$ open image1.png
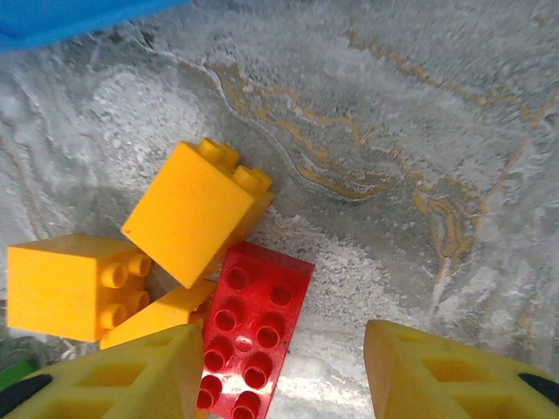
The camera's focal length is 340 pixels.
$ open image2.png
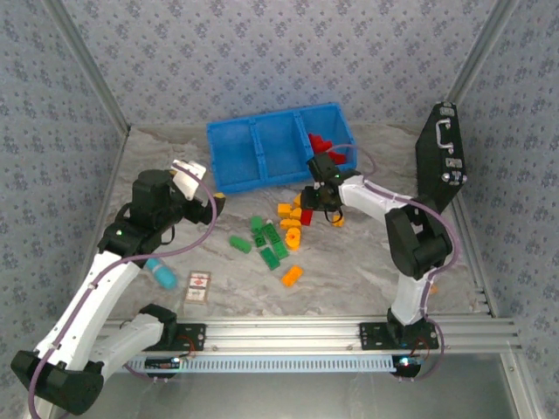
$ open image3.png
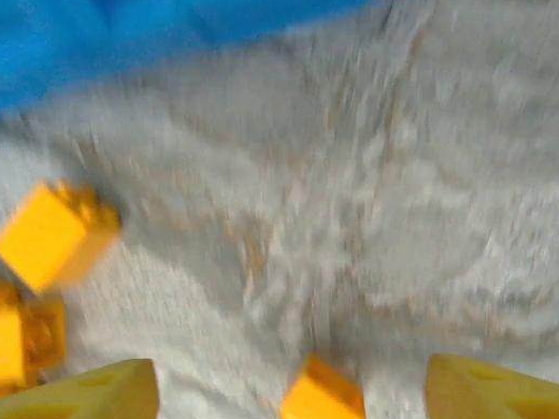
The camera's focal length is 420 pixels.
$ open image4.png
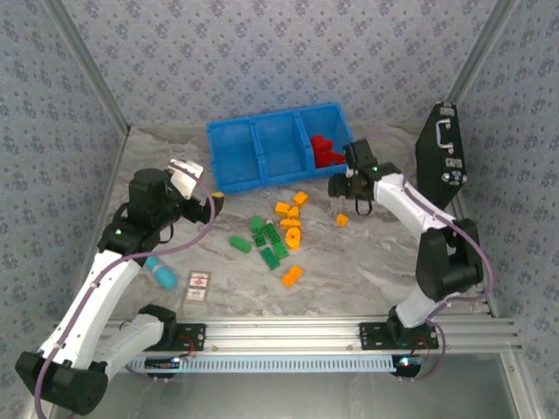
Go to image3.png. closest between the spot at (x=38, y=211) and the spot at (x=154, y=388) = The spot at (x=154, y=388)
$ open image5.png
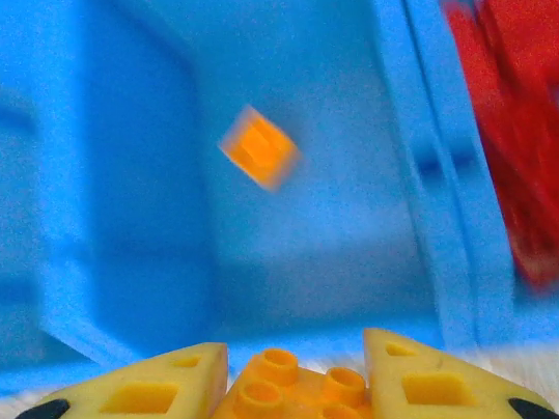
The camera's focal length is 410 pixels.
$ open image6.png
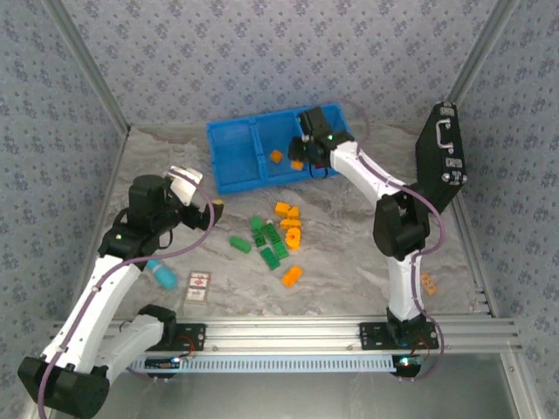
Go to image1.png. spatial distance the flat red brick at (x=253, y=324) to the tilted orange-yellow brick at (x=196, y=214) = 4.4 centimeters
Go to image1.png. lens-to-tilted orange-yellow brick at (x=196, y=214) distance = 11.0 centimeters
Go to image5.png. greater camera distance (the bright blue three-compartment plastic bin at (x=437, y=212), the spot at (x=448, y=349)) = The spot at (x=448, y=349)
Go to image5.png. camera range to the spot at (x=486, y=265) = 11.2 centimeters
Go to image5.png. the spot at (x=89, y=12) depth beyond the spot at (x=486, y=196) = 8.3 centimeters
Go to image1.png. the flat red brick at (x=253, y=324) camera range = 12.0 centimeters
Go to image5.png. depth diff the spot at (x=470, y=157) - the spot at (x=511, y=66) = -7.2 centimeters
